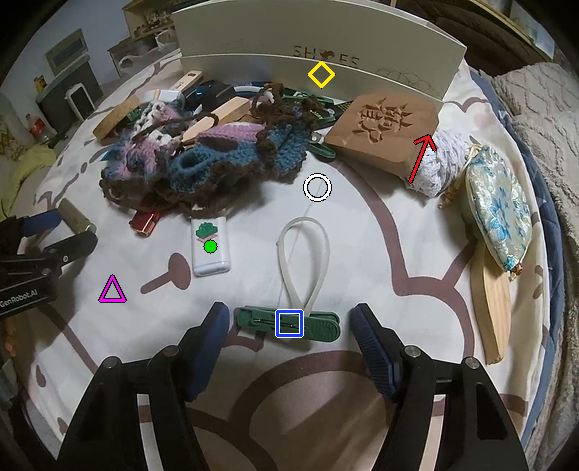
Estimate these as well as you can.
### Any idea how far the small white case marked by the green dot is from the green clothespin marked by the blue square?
distance from the small white case marked by the green dot to the green clothespin marked by the blue square is roughly 7.0 cm

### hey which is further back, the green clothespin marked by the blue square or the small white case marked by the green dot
From the camera's viewpoint, the farther of the green clothespin marked by the blue square and the small white case marked by the green dot is the small white case.

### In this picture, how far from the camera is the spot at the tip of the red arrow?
The spot at the tip of the red arrow sits 12.7 cm from the camera.

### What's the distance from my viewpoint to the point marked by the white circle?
Seen from the camera, the point marked by the white circle lies at a depth of 15.6 cm.

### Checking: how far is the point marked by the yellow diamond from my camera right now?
The point marked by the yellow diamond appears at a camera distance of 18.2 cm.

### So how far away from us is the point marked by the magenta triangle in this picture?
The camera sees the point marked by the magenta triangle at a depth of 12.3 cm.

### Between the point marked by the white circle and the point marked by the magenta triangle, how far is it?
The 3D distance between the point marked by the magenta triangle and the point marked by the white circle comes to 17.0 cm.

